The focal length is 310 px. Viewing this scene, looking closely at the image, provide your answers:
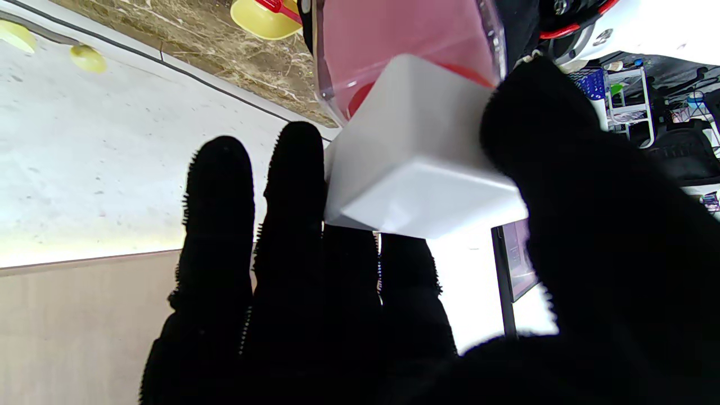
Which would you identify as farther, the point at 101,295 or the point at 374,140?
the point at 101,295

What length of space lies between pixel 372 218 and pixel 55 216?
0.416m

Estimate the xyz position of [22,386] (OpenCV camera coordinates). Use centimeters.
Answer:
(-32.4, 18.3, 29.4)

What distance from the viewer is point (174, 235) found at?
45.8 cm

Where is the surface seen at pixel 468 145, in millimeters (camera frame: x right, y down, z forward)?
(28, -13, 72)

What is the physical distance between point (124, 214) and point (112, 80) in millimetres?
203

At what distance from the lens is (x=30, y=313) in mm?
310

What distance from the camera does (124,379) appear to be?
0.375 metres

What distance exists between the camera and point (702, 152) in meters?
3.268

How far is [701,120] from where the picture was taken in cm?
340.0

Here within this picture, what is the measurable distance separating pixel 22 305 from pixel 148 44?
424mm

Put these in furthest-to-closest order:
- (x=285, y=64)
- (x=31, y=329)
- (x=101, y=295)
1. (x=285, y=64)
2. (x=101, y=295)
3. (x=31, y=329)

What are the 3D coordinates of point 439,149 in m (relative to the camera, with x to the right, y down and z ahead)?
(0.020, -0.012, 0.069)

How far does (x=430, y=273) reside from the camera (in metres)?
0.118

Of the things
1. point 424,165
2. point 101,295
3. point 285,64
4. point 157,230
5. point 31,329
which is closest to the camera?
point 424,165

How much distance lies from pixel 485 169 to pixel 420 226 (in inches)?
1.35

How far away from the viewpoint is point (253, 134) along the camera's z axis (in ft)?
2.147

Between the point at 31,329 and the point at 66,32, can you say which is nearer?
the point at 31,329

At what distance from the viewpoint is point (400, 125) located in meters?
0.072

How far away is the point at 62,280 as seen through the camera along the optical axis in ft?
1.111

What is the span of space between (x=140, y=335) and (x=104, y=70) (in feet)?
1.239

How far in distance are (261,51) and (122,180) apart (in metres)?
0.311
